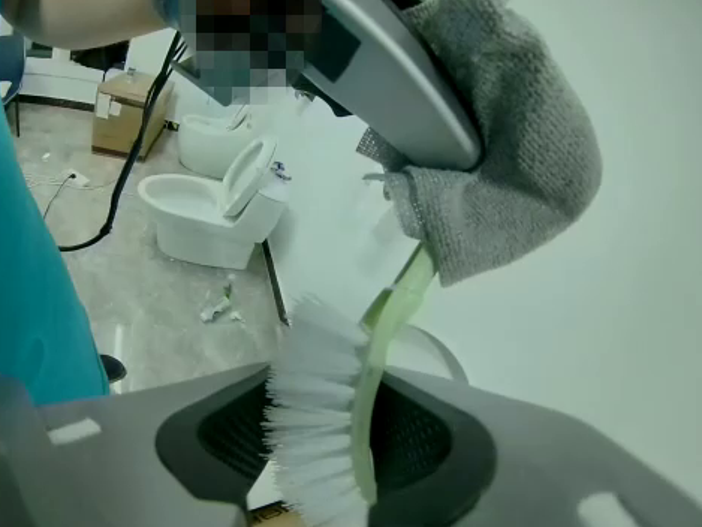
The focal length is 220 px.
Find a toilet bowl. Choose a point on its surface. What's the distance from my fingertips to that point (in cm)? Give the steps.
Where the fingertips would meet: at (313, 355), depth ≈ 10.7 cm
Toilet bowl: at (208, 222), depth ≈ 103.4 cm
Ahead = object depth − fingertip depth = 103.4 − 10.7 = 92.7 cm
Right of the fingertips ≈ -58.1 cm
Down from the fingertips ≈ -18.8 cm
Total distance = √(ahead² + right² + down²) = √(92.7² + (-58.1)² + (-18.8)²) = 111.0 cm
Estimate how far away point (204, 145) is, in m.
1.645
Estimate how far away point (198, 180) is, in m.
1.205
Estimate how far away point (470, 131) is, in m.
0.090
